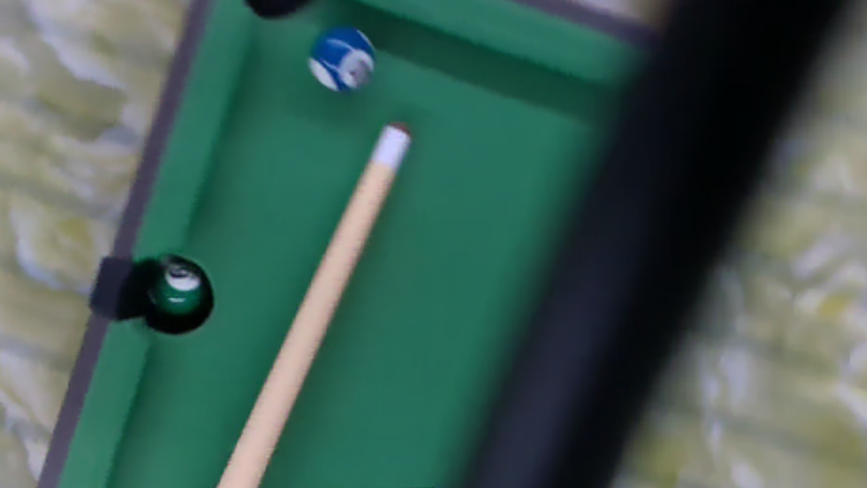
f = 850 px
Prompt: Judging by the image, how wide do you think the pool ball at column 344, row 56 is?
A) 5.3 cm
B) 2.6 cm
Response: B

